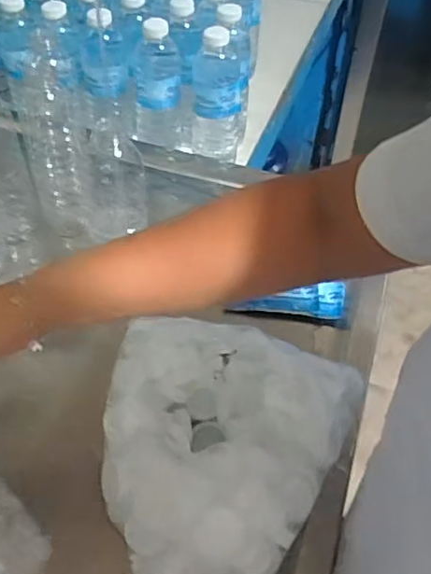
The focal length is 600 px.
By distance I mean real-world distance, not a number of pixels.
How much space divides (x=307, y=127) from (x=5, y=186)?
1189mm

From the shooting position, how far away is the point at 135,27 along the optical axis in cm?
74.5

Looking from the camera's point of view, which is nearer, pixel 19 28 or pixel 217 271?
pixel 217 271

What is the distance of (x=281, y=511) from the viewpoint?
0.467 metres

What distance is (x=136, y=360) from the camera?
54.2 centimetres

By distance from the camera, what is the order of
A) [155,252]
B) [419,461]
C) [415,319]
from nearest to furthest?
[419,461] → [155,252] → [415,319]

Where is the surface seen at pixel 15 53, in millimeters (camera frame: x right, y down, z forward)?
(-268, -312, 748)

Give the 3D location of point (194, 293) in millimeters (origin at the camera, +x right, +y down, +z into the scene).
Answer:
(-15, 3, 422)

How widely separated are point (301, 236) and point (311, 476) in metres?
0.196

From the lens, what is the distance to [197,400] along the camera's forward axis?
0.541m

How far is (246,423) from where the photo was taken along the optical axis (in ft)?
1.737

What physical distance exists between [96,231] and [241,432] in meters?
0.226

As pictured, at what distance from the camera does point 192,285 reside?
42.0 cm

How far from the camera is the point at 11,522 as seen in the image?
0.384 meters

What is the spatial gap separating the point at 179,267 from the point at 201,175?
368 millimetres

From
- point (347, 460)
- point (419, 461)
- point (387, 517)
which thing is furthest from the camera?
point (347, 460)

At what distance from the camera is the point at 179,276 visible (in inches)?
16.37

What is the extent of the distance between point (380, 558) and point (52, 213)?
47.4 cm

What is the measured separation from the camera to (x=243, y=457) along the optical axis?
1.561ft

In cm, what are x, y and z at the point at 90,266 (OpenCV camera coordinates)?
(-8.4, -1.4, 39.7)

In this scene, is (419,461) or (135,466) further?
(135,466)

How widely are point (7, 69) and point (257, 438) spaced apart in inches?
23.21

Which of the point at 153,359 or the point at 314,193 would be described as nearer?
the point at 314,193
